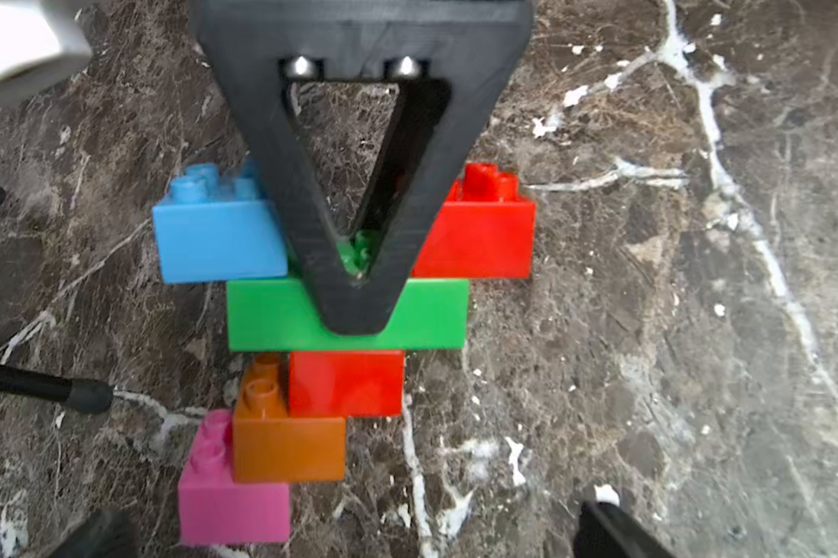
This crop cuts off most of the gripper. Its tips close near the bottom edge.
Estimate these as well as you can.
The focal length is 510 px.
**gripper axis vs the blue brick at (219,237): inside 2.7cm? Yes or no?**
No.

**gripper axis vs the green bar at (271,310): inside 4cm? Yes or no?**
Yes.

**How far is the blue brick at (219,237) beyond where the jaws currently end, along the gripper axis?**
About 5.1cm along the axis.

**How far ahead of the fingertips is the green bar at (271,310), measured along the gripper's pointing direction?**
4.9cm more.

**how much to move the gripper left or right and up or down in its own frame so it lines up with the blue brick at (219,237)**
Move 3.1cm to the left and 3.0cm up.

